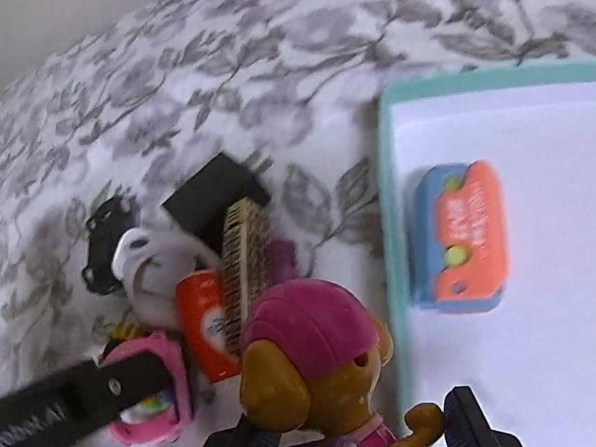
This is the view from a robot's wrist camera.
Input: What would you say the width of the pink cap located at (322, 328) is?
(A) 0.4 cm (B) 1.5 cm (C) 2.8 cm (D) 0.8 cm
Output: C
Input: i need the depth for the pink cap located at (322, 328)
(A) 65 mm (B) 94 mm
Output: B
